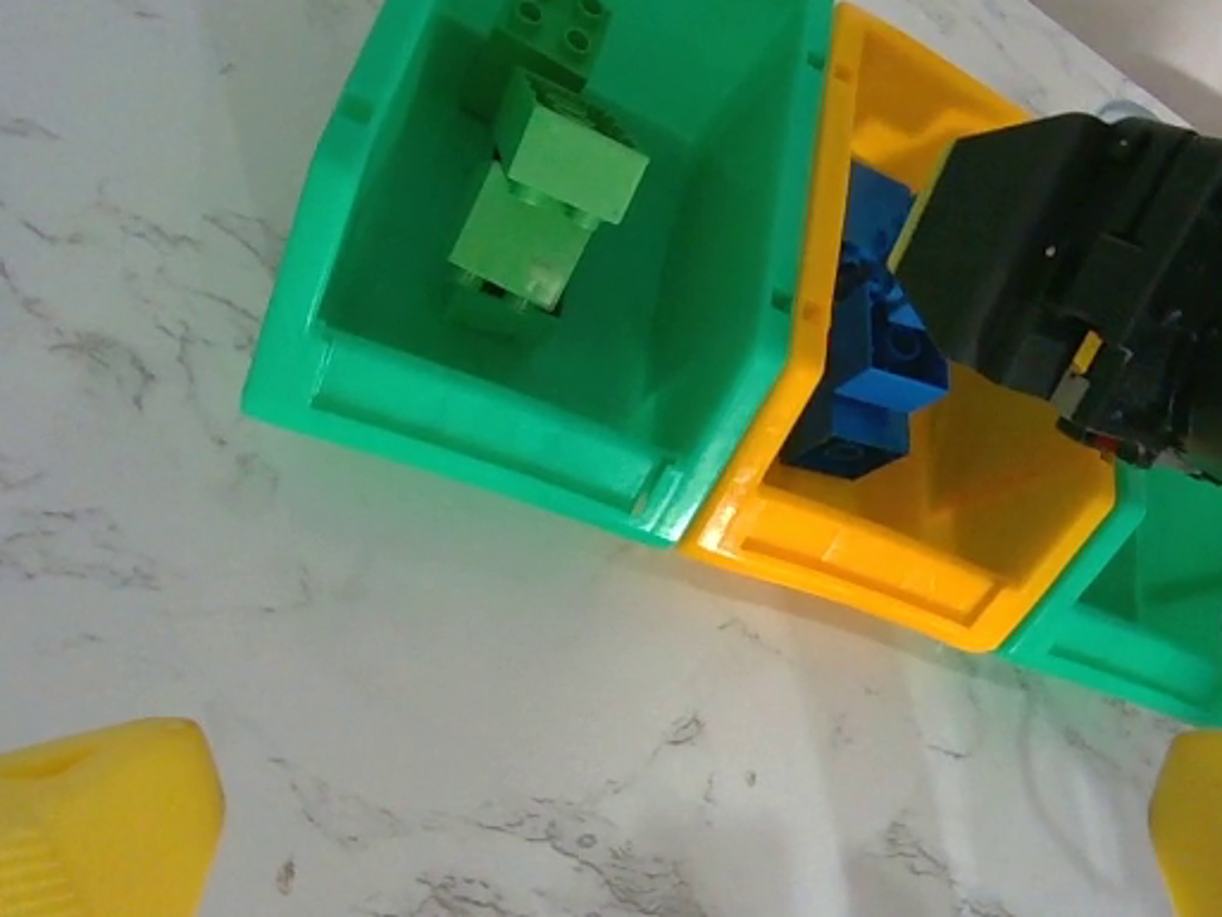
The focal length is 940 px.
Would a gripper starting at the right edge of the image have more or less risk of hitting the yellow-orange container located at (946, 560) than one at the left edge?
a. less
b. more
b
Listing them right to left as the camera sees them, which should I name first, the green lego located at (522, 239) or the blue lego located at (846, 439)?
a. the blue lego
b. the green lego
a
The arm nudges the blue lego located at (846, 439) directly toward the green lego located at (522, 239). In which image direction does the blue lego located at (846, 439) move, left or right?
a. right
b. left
b
